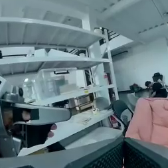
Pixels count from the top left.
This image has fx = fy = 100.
I'm trying to figure out if the spot at (166, 24) or the spot at (69, 31) is closer to the camera. Which?

The spot at (69, 31) is nearer the lens.

Relative to the camera, is the spot at (54, 18) farther off than the spot at (50, 32)? Answer yes or no.

yes

Need depth of the spot at (85, 114) from the camera.

1.65 m or so.

quick q: the spot at (141, 18) under 1 m from the cam? Answer yes or no.

no

What distance separates the spot at (90, 148) from the camera?

The depth is 0.08 m.

what is distance between the spot at (54, 18) and the spot at (69, 31)

I'd say 1.63 m.

Estimate the distance that separates the spot at (141, 18) and the spot at (50, 32).

The distance is about 2.80 m.

Can you estimate how far the spot at (90, 148) is from the spot at (85, 114)?

Roughly 1.63 m in a straight line.

